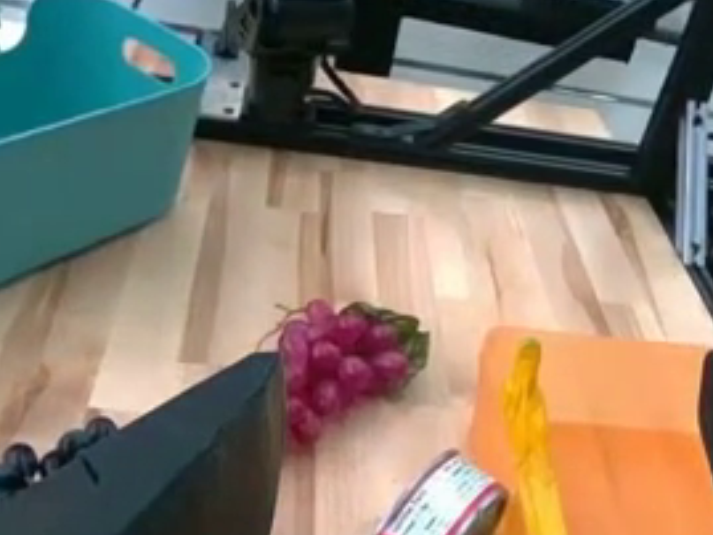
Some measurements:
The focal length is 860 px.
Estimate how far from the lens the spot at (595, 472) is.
52.7 cm
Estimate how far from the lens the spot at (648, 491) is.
52.2 cm
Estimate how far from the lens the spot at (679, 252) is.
74.7 cm
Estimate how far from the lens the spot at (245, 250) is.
65.1 cm
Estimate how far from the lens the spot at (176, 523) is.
7.3 cm
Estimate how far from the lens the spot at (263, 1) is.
69.1 cm
